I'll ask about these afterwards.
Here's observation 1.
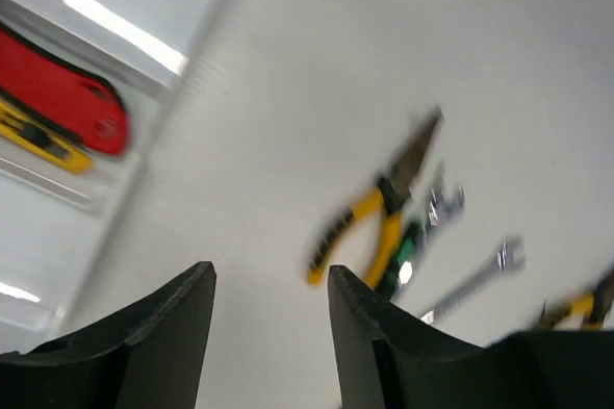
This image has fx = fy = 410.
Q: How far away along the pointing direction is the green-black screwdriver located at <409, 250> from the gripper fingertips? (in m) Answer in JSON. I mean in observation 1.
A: {"estimate_m": 0.103}
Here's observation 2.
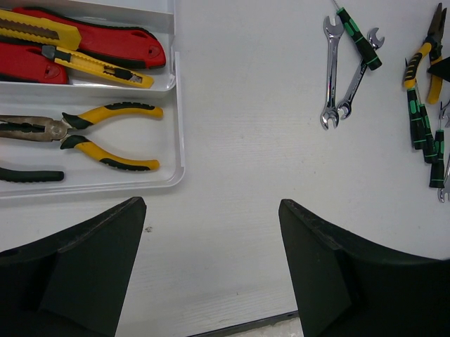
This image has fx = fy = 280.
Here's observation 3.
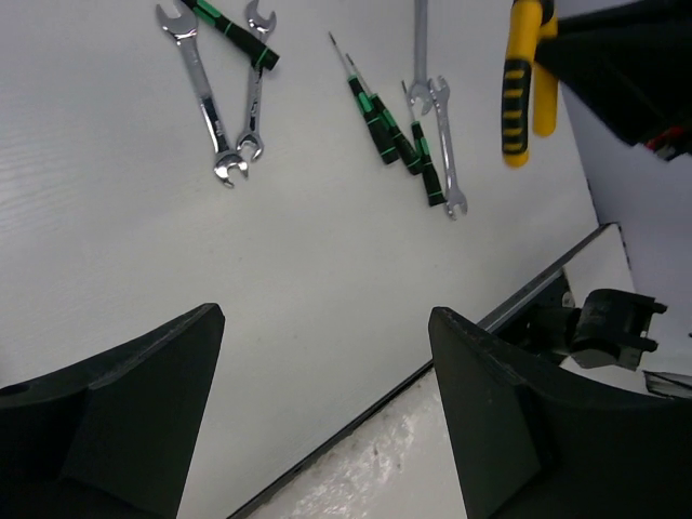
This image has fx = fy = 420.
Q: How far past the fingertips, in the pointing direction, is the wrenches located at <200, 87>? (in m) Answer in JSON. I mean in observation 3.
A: {"estimate_m": 0.257}
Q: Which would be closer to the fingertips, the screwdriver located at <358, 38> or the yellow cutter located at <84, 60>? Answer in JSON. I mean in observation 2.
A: {"estimate": "yellow cutter"}
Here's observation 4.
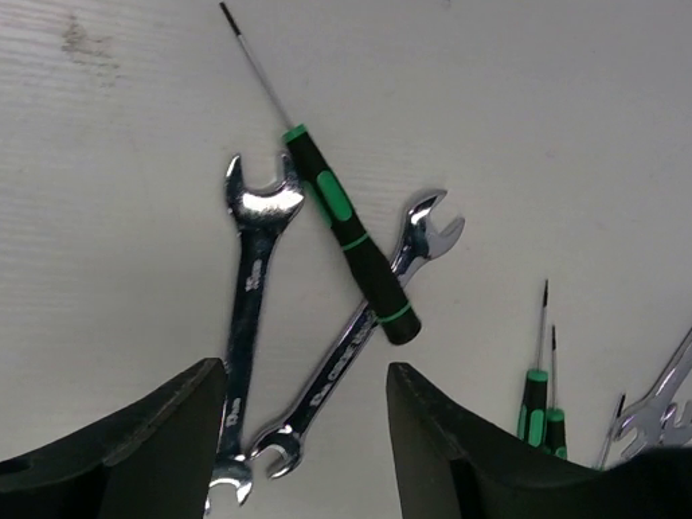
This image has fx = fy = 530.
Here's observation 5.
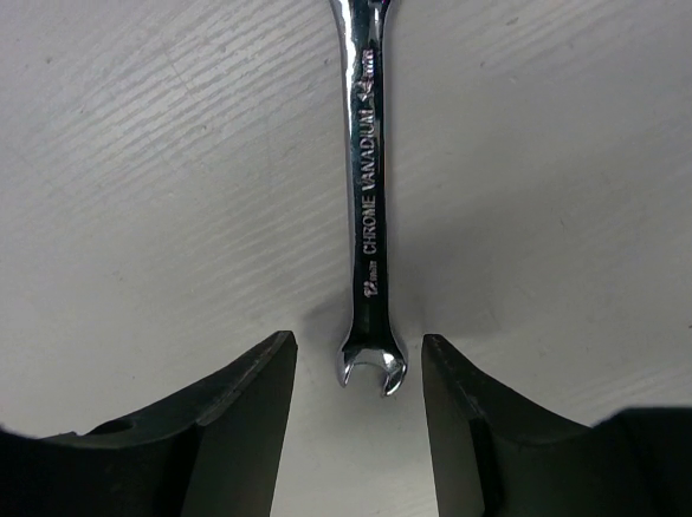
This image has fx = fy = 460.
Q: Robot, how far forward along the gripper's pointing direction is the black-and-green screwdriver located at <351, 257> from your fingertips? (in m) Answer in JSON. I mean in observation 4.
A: {"estimate_m": 0.069}
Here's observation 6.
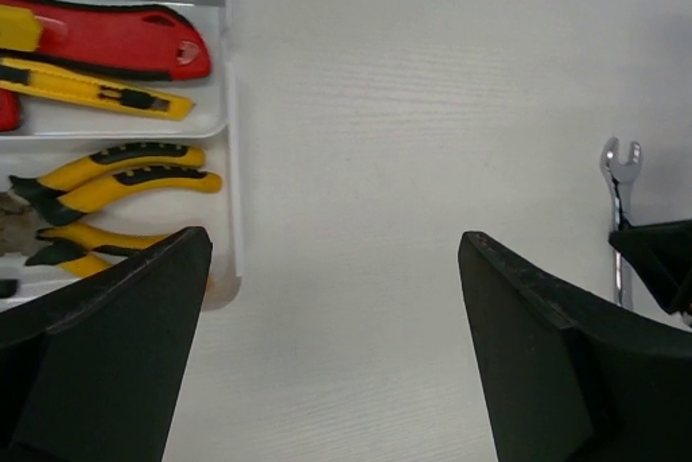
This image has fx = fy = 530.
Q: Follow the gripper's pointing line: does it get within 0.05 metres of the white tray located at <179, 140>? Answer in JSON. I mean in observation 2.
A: {"estimate": false}
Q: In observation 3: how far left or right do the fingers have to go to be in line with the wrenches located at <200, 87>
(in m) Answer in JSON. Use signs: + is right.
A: {"right_m": -0.114}
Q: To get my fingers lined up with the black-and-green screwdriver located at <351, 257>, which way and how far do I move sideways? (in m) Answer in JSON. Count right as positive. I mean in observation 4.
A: {"right_m": 0.016}
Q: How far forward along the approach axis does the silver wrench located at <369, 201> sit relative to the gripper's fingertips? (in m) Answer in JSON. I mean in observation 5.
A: {"estimate_m": 0.024}
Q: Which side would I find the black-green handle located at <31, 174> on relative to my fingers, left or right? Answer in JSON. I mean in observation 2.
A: {"estimate": "left"}
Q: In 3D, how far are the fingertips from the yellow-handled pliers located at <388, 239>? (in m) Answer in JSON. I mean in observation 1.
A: {"estimate_m": 0.168}
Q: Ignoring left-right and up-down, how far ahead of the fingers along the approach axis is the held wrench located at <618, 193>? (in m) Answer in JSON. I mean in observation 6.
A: {"estimate_m": 0.180}
